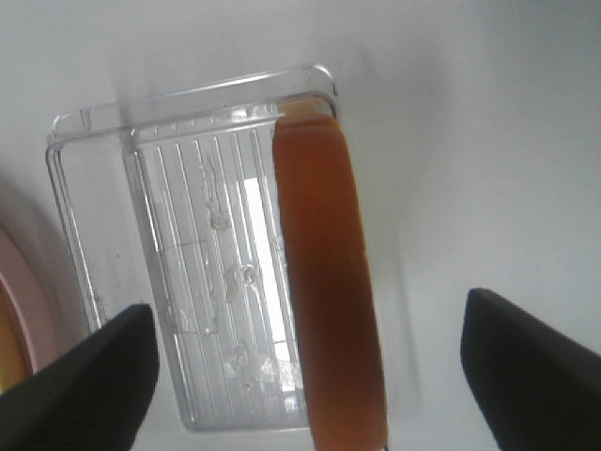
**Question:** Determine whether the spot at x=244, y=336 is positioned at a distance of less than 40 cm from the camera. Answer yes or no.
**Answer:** Yes

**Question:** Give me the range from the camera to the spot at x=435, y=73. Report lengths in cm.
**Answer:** The spot at x=435, y=73 sits about 23.4 cm away.

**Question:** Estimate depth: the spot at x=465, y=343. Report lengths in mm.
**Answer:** About 119 mm from the camera.

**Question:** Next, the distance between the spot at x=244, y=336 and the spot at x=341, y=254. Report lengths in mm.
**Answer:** The distance is about 178 mm.

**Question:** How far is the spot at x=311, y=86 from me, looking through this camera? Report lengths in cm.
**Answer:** 23.8 cm or so.

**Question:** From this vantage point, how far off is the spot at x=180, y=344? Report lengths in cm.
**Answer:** That's 27.6 cm.

